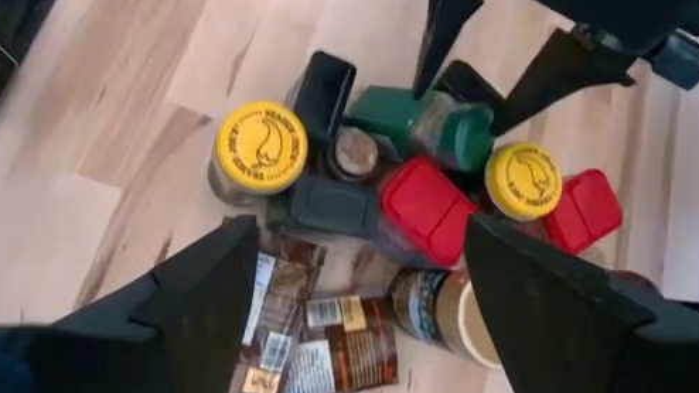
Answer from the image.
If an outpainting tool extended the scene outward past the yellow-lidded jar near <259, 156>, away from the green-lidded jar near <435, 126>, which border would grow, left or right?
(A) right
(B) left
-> (B)
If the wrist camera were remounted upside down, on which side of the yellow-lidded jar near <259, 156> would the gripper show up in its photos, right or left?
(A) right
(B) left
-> (B)
